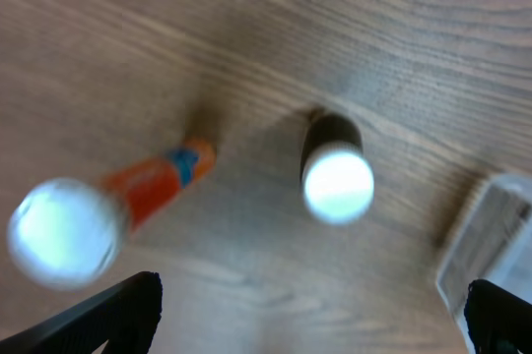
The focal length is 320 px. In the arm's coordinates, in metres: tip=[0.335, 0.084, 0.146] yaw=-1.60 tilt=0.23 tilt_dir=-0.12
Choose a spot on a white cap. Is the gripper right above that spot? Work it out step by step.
White cap: pixel (338, 180)
Spot straight below the gripper: (308, 176)
Offset right in the picture ≈ 0.011 m
Offset up in the picture ≈ 0.024 m
Picture right, in the arm's axes = (cos(yaw), sin(yaw)) = (cos(-1.60), sin(-1.60)) = (-0.029, -1.000)
Picture up, in the arm's axes = (-sin(yaw), cos(yaw)) = (1.000, -0.029)
Move = offset right · picture right + offset up · picture up = 0.011 · (-0.029, -1.000) + 0.024 · (1.000, -0.029) = (0.024, -0.012) m
Target = tip + move = (0.335, 0.084) + (0.024, -0.012) = (0.359, 0.072) m
Length of the move = √(0.024² + (-0.012)²) = 0.027 m
Lined up (within 0.02 m)? 0.027 ≥ 0.02, so no
